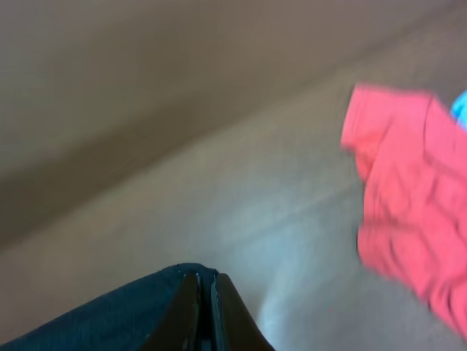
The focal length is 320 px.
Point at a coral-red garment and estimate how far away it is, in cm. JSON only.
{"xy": [438, 235], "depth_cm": 35.2}
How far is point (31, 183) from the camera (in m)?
0.41
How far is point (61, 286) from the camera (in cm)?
46.8
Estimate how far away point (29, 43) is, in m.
0.25
